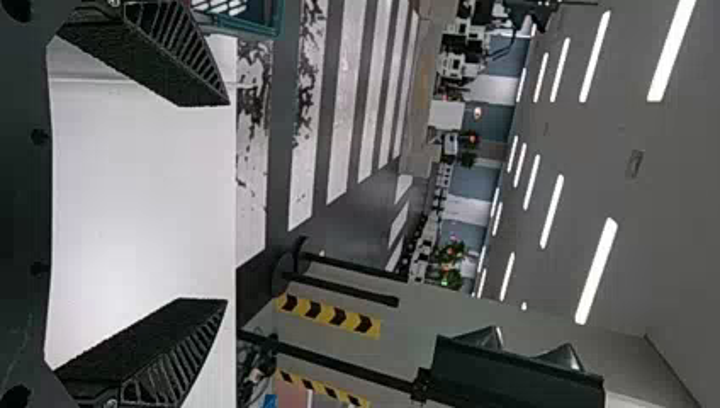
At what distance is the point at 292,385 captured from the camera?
9.648 feet

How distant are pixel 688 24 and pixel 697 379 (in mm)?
2757

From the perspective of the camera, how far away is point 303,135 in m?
2.622

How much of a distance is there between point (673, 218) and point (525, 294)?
4.282m

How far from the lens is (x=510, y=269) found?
331.64 inches

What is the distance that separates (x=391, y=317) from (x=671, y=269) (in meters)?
2.023

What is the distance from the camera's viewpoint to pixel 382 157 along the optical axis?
524.3 cm

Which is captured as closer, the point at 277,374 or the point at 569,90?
the point at 277,374

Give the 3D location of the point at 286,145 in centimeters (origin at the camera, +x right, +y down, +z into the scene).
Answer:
(-48.5, -37.3, 241.6)

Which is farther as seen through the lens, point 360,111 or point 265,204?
point 360,111

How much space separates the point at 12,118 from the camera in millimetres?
121

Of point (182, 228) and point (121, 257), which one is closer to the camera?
point (121, 257)

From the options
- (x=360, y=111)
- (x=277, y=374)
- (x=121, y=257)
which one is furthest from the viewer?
(x=360, y=111)

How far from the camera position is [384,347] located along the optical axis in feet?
8.306

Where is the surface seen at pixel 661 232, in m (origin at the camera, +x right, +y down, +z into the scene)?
(2.321, 0.230, 2.811)

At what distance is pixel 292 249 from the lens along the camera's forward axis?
2.865 m

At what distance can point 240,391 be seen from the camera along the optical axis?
93.53 inches

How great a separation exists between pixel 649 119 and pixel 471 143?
10904 mm

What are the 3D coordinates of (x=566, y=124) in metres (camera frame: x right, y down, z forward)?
(3.503, -1.315, 6.223)

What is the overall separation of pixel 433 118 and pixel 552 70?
283.4cm

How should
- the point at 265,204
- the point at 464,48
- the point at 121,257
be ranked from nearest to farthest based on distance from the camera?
the point at 121,257 → the point at 265,204 → the point at 464,48

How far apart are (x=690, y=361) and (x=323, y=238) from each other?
2754mm

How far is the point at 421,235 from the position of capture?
10757 millimetres
